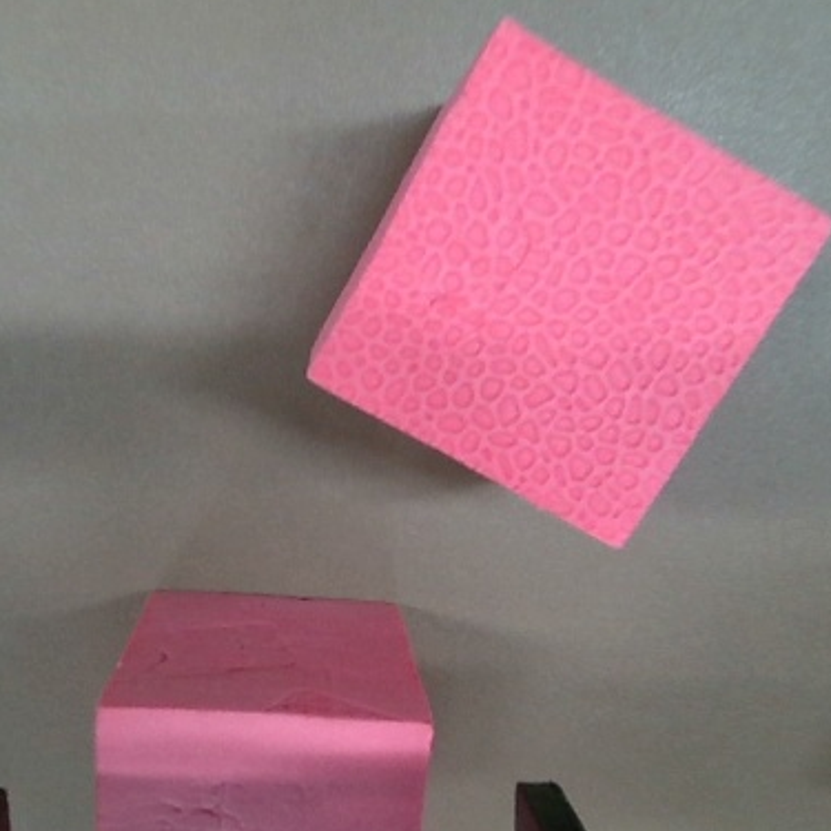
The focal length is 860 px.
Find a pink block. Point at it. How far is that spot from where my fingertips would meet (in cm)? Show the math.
Where the fingertips would meet: at (263, 801), depth ~ 16.4 cm
Pink block: at (572, 275), depth ~ 13.0 cm
Ahead = object depth - fingertip depth = 13.0 - 16.4 = -3.4 cm
Right of the fingertips ~ 4.9 cm
Down from the fingertips ~ -9.2 cm
Straight-line distance = sqrt(ahead**2 + right**2 + down**2) = sqrt((-3.4)**2 + 4.9**2 + (-9.2)**2) = 11.0 cm
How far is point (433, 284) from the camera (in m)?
0.131
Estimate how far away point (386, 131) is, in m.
0.181
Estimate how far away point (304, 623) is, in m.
0.188
